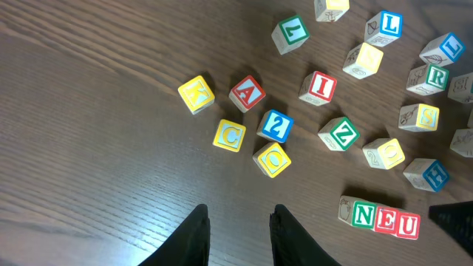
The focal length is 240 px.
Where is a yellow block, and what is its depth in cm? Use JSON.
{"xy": [273, 159], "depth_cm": 26.9}
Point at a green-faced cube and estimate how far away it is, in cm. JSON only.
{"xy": [290, 35], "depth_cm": 27.8}
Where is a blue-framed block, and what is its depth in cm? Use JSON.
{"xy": [286, 121], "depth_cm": 27.3}
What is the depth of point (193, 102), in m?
0.259
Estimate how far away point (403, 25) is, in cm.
33.6
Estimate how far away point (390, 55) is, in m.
0.330
